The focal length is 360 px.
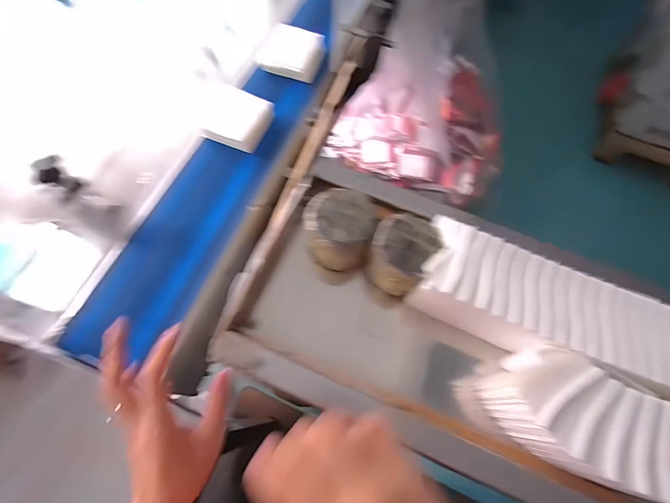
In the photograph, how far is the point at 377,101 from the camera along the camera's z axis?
1.48 m

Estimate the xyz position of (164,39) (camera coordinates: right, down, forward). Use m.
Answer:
(-0.550, -0.681, 1.168)

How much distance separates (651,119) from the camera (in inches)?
63.33

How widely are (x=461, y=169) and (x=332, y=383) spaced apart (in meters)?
1.31

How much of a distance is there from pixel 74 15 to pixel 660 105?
216.5 centimetres

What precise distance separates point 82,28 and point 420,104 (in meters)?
1.13

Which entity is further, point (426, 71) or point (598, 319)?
point (426, 71)

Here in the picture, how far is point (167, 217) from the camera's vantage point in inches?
23.17

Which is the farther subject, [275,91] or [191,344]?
[275,91]

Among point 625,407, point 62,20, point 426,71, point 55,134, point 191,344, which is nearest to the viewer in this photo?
point 625,407

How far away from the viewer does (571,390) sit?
0.37 metres

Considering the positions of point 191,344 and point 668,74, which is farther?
point 668,74

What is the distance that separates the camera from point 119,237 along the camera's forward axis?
22.05 inches

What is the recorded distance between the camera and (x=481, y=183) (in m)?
1.63

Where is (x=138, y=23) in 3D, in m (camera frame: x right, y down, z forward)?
(-0.611, -0.710, 1.129)

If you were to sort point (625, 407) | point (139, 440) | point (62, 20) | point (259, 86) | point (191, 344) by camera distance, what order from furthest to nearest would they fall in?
point (62, 20), point (259, 86), point (191, 344), point (625, 407), point (139, 440)

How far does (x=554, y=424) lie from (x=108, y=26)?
142.2cm

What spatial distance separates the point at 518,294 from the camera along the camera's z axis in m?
0.41

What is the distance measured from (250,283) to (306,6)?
67.2 cm

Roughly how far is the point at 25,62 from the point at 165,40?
1.276 feet

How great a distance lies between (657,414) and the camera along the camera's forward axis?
1.196 feet

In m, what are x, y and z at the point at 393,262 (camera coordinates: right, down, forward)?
(0.072, 0.014, 0.447)

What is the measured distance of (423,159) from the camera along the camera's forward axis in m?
1.40
